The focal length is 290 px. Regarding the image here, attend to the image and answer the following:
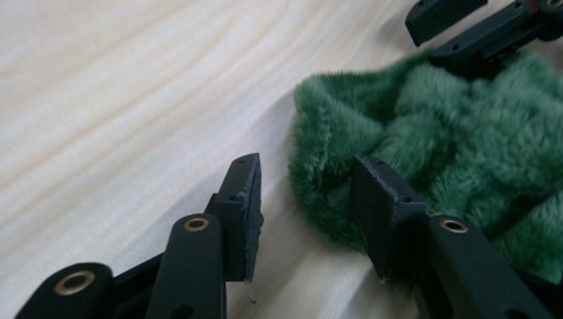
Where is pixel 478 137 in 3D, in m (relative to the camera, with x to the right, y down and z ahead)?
(0.066, -0.007, 0.095)

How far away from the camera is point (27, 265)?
103mm

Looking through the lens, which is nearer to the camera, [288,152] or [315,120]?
[315,120]

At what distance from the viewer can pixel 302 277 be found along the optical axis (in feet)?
0.38

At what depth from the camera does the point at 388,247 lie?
7.5cm

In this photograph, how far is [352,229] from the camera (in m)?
0.10

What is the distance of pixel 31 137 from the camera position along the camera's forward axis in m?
0.12

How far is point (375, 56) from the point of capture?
17.7 cm

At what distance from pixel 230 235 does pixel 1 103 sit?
133 mm

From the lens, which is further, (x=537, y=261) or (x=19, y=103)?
(x=19, y=103)

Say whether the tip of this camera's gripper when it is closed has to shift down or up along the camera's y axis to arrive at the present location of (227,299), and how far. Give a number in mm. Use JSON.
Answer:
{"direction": "down", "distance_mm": 45}

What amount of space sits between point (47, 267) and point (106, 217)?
25mm

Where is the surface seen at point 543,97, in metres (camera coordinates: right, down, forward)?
(0.086, -0.020, 0.094)

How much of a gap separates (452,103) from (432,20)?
0.259ft

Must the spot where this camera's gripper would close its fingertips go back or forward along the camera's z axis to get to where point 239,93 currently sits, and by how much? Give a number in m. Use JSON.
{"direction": "forward", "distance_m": 0.036}

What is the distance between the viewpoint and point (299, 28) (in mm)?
178

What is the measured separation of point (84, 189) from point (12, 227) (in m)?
0.03

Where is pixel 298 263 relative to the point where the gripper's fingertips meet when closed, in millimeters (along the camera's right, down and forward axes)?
(-3, 35, 3)

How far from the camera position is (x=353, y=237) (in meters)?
0.10

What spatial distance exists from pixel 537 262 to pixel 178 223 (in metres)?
0.10

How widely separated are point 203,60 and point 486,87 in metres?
0.13

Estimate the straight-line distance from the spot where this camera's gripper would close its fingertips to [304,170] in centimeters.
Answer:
1.2

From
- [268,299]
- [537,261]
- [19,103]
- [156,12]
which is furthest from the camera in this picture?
[156,12]

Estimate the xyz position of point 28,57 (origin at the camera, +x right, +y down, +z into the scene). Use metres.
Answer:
(-0.125, -0.050, 0.141)

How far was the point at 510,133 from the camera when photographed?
92 mm

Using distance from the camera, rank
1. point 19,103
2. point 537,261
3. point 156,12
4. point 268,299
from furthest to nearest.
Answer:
point 156,12, point 19,103, point 268,299, point 537,261
